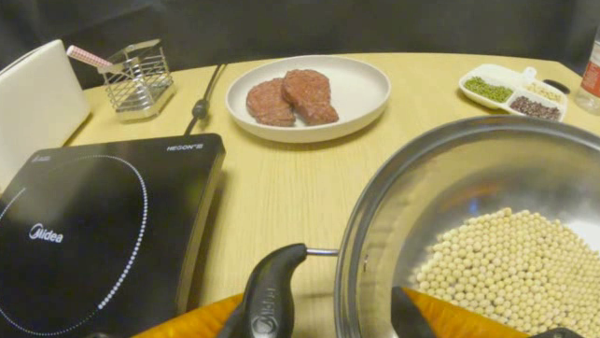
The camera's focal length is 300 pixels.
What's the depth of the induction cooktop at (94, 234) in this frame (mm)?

approx. 187 mm

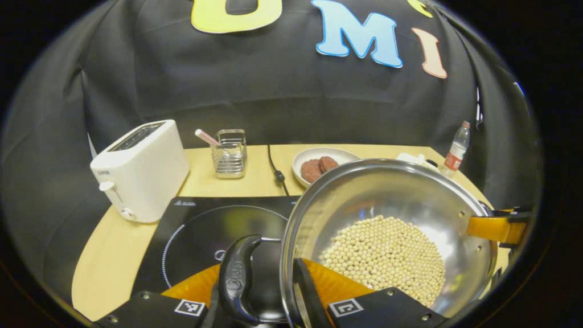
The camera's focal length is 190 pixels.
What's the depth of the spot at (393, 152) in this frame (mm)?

approx. 633 mm

